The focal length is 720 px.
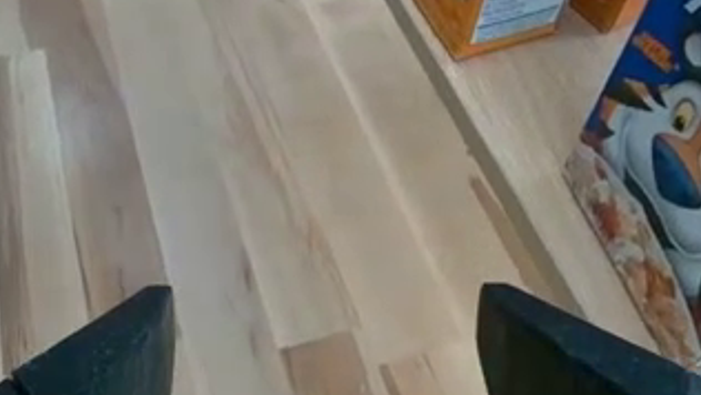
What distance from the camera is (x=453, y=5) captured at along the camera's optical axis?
0.851 ft

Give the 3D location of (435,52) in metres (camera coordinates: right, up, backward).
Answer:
(0.031, 0.054, -0.274)

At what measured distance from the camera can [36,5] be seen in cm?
48.2

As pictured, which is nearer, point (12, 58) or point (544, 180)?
point (544, 180)

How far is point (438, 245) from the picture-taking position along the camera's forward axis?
1.314 feet

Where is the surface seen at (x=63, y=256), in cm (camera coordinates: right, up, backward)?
(-15.5, -3.2, -37.3)

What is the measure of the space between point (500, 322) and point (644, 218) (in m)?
0.121

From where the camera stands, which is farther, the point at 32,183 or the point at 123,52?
the point at 123,52

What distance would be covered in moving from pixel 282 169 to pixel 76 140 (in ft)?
0.414

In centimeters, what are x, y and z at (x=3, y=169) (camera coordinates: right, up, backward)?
(-20.4, 1.6, -40.2)

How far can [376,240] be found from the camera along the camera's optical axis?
398mm

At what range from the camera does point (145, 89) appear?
44.6 cm

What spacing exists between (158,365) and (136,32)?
42.3 cm

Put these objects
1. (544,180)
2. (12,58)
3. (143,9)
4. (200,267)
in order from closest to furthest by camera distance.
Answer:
(544,180)
(200,267)
(12,58)
(143,9)

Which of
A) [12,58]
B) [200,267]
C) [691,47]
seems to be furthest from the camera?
[12,58]

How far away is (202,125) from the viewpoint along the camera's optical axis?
43.3cm

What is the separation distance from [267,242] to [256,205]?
0.025 m

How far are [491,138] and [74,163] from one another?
26.3cm

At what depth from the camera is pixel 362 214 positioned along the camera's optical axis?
40.7 cm

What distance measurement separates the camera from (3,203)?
389 millimetres

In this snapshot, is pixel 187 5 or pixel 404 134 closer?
pixel 404 134

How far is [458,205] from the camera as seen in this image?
1.366 ft

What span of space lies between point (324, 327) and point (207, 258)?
7.3 centimetres
